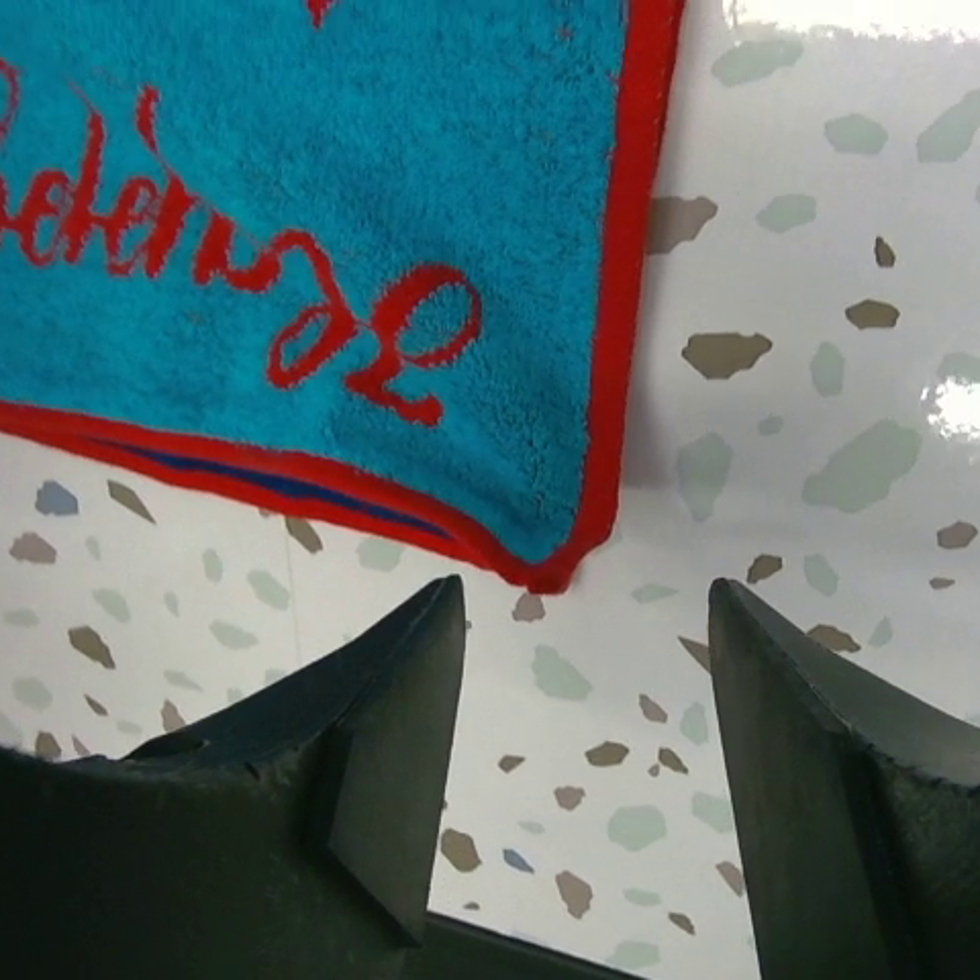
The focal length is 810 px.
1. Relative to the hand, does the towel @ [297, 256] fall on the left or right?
left
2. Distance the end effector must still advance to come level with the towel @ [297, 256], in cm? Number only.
8.4
